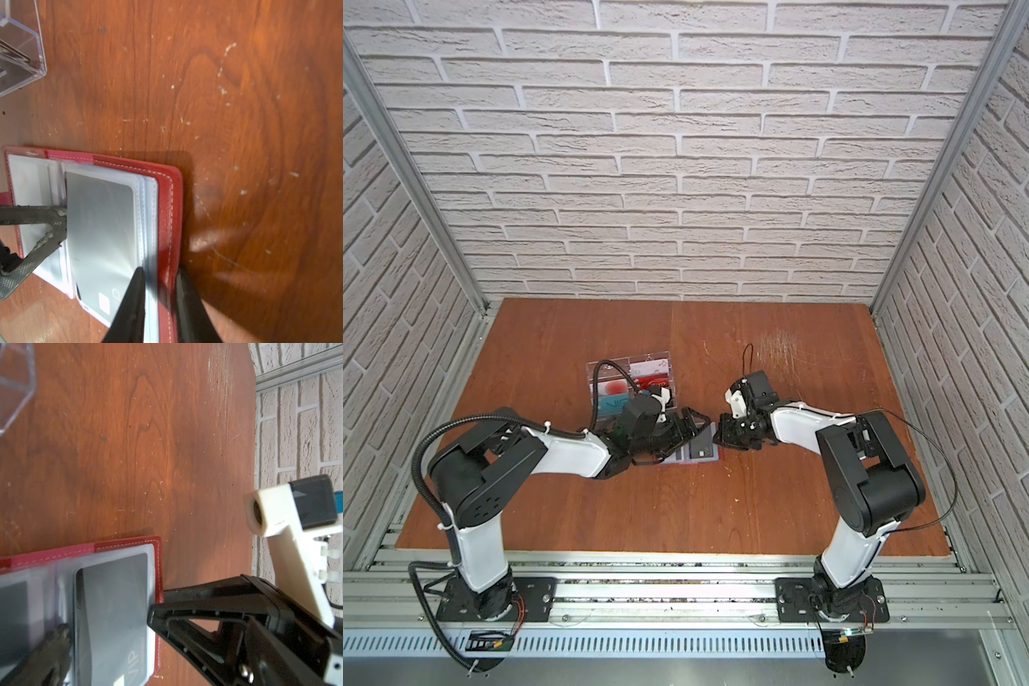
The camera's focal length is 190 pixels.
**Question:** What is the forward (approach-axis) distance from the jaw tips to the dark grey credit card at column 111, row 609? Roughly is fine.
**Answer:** roughly 0.02 metres

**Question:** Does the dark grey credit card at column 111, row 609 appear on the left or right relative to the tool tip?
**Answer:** left

